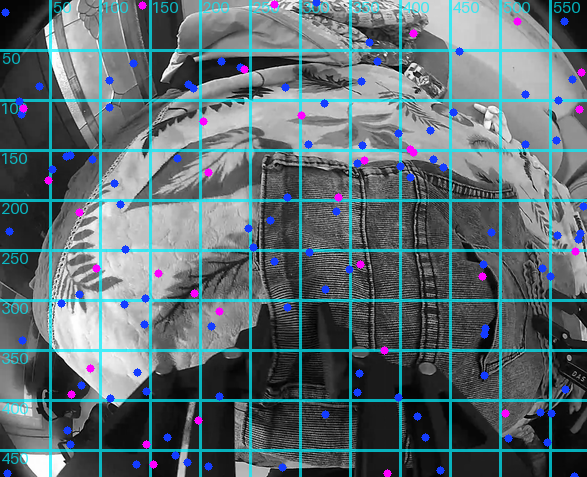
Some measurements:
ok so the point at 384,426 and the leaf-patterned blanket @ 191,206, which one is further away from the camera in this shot leaf-patterned blanket @ 191,206
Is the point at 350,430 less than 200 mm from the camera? Yep
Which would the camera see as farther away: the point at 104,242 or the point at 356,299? point at 104,242
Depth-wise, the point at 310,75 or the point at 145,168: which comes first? point at 145,168
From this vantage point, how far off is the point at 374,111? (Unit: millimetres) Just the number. 285
